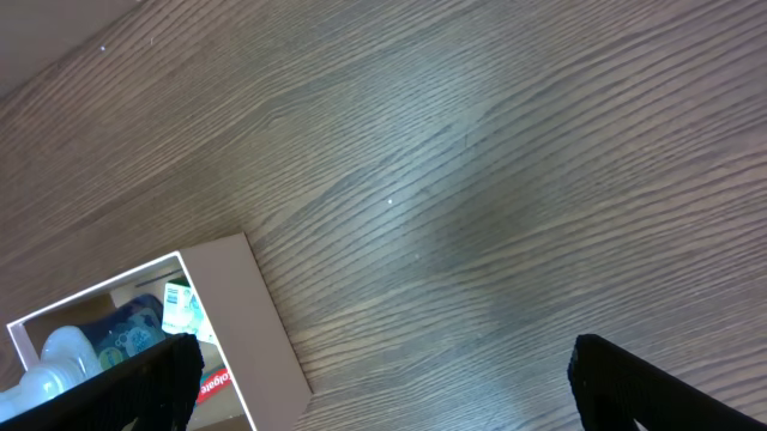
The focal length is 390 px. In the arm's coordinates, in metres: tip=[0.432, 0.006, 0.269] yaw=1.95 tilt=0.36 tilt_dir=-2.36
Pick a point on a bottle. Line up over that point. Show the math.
Bottle: at (86, 347)
Spot straight below the gripper: (425, 222)
Offset right in the image ≈ -0.283 m
Offset up in the image ≈ -0.103 m
Image right, in the arm's axes = (cos(yaw), sin(yaw)) = (cos(1.95), sin(1.95)) = (-0.370, 0.929)
Image up, in the arm's axes = (-sin(yaw), cos(yaw)) = (-0.929, -0.370)
Move = offset right × image right + offset up × image up = -0.283 × (-0.370, 0.929) + (-0.103) × (-0.929, -0.370) = (0.200, -0.225) m
Goal = tip + move = (0.432, 0.006) + (0.200, -0.225) = (0.632, -0.219) m
Length of the move = √(0.200² + (-0.225)²) = 0.301 m
Already lined up (within 0.02 m)? 0.301 ≥ 0.02, so no
